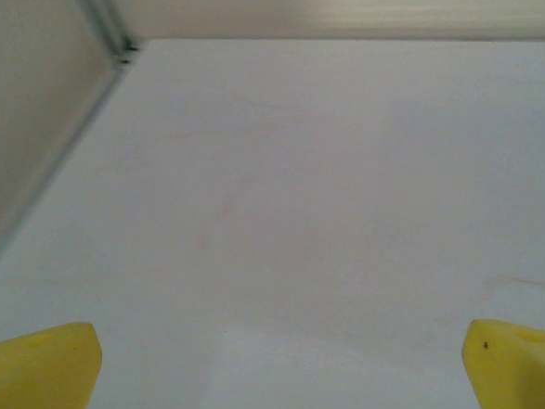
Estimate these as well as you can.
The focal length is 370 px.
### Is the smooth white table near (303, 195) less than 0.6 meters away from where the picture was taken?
Yes.

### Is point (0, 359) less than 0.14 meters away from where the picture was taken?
Yes.

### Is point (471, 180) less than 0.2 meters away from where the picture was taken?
No.

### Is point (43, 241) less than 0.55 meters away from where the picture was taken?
Yes.

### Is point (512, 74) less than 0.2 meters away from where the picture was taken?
No.

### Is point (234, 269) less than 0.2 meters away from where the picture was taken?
No.

